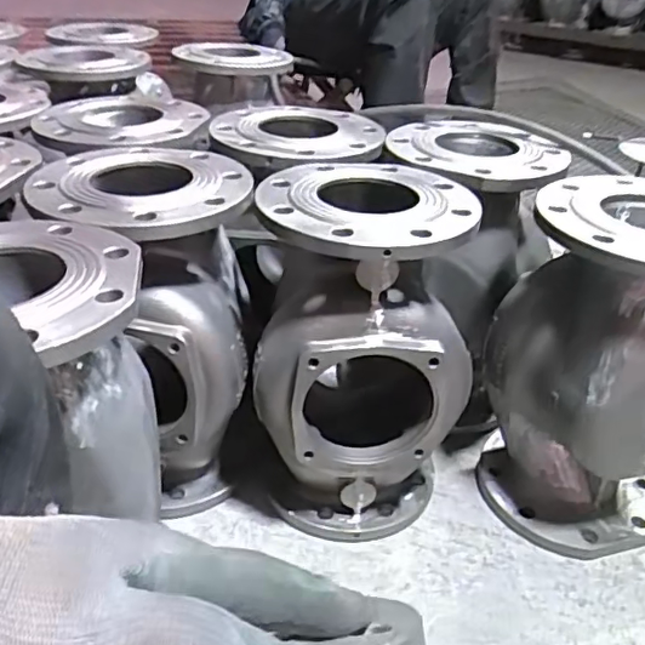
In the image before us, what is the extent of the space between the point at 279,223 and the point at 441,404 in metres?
0.238

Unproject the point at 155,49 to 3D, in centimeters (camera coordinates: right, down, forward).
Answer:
(-29.2, -47.9, 119.5)

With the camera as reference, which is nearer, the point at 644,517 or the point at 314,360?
the point at 314,360

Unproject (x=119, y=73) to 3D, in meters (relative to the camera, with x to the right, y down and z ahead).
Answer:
(-0.328, -0.402, 1.101)

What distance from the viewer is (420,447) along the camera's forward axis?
0.690 meters

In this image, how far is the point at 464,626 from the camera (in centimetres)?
67.3

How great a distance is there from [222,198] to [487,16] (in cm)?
126.7

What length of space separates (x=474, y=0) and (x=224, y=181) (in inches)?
49.26

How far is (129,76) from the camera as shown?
111.6 cm

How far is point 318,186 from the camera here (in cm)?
67.6

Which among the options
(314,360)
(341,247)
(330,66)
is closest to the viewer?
(341,247)

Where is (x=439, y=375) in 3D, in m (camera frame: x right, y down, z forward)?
(0.112, 0.050, 0.650)

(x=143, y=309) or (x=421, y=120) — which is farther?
(x=421, y=120)

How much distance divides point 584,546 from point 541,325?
256 mm

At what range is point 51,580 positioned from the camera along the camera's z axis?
178 millimetres

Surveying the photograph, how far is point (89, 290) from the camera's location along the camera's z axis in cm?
48.4

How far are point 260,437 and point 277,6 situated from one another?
3.849 ft

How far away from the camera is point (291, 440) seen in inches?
26.84

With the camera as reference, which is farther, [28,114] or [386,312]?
[28,114]

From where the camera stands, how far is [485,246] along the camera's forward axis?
771 mm

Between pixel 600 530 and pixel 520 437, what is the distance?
0.131 meters

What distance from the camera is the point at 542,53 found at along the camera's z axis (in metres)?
2.664

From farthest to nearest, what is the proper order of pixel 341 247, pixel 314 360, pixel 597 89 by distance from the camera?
1. pixel 597 89
2. pixel 314 360
3. pixel 341 247
